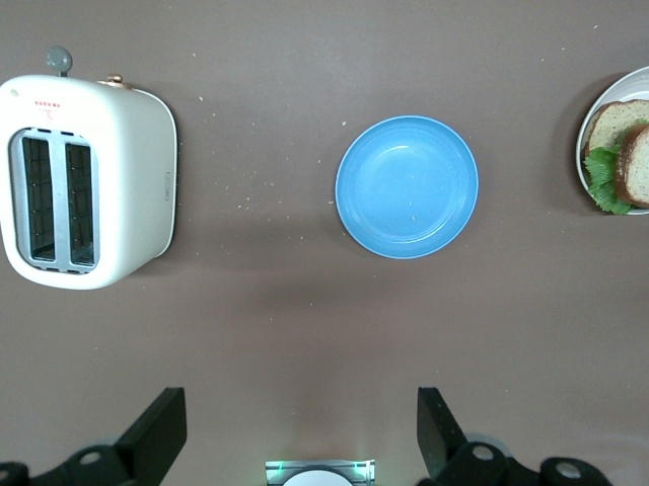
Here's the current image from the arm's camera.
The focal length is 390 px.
**What's the left/right, up/down, in/out move that gets the jaws onto the blue plate at (x=407, y=181) (centimeters)? A rough figure will do.**
12 to the right; 12 up; 41 forward

**What's the left/right, up/down, in/out move that gets the jaws onto the toaster at (x=88, y=154) (centimeters)? A rough figure will do.**
25 to the left; 14 up; 27 forward

